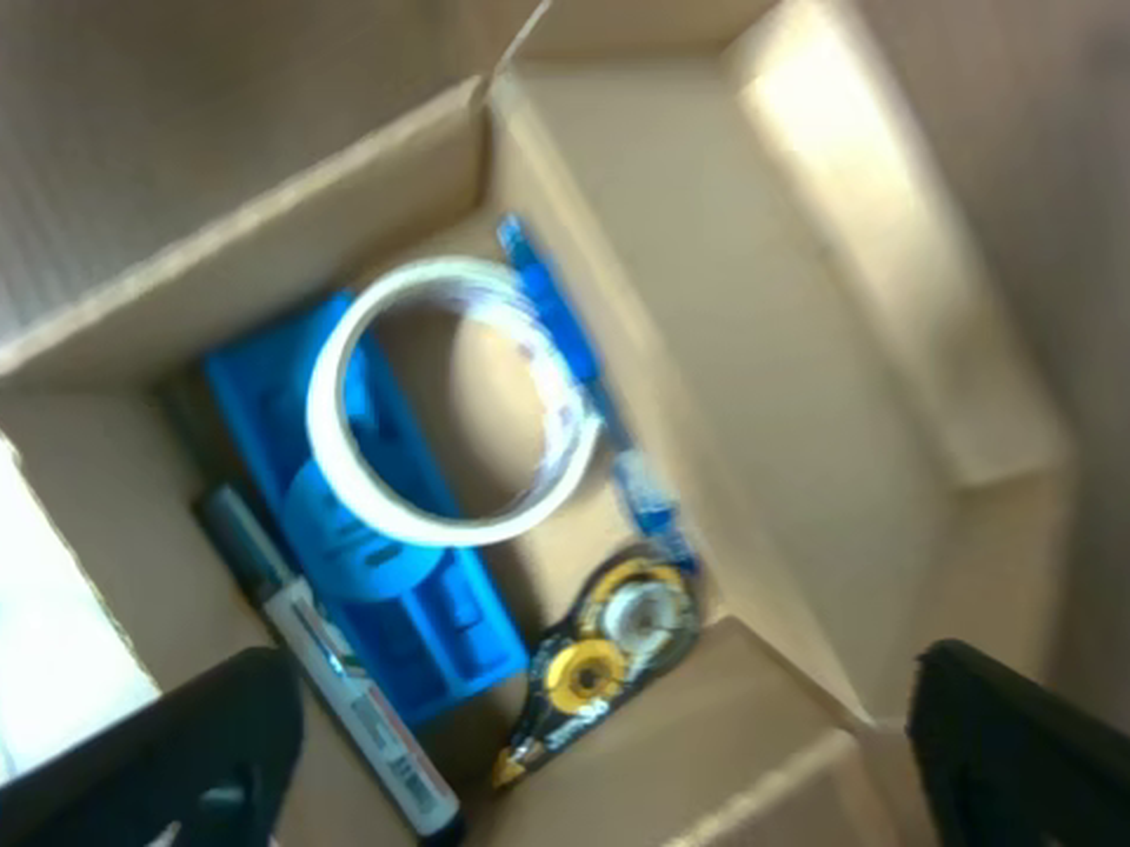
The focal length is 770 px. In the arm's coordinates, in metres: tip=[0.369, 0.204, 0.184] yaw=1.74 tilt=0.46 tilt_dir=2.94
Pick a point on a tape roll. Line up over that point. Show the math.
Tape roll: at (472, 285)
Going straight down, the gripper lands at: (518, 530)
Error right in the picture ≈ -0.015 m
Error up in the picture ≈ 0.079 m
Picture right, in the arm's axes = (cos(yaw), sin(yaw)) = (cos(1.74), sin(1.74)) = (-0.168, 0.986)
Picture up, in the arm's axes = (-sin(yaw), cos(yaw)) = (-0.986, -0.168)
Move = error right × picture right + error up × picture up = -0.015 × (-0.168, 0.986) + 0.079 × (-0.986, -0.168) = (-0.075, -0.028) m
New position = tip + move = (0.369, 0.204) + (-0.075, -0.028) = (0.294, 0.176) m
Length of the move = √((-0.075)² + (-0.028)²) = 0.080 m
Already lined up (within 0.02 m)? 0.080 ≥ 0.02, so no
